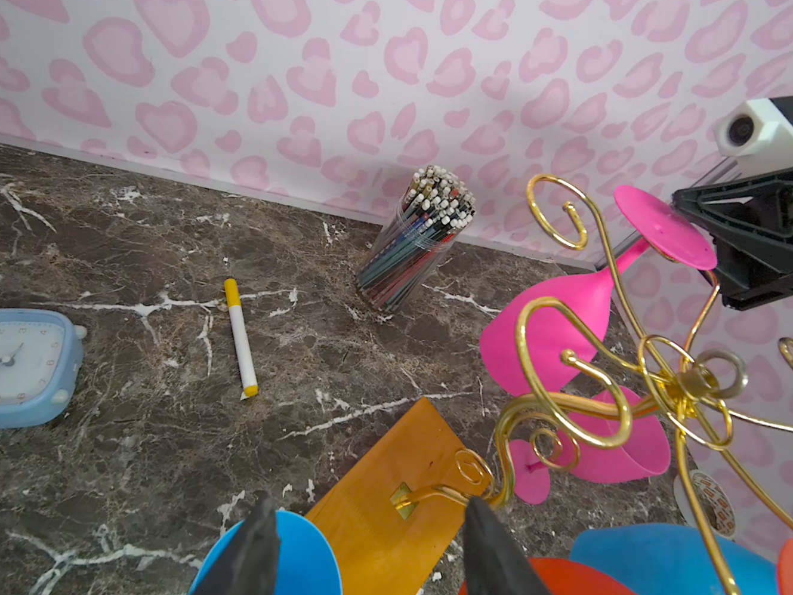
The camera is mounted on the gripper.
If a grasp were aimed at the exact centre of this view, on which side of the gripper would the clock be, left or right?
Left.
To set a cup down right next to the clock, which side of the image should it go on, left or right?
Left.
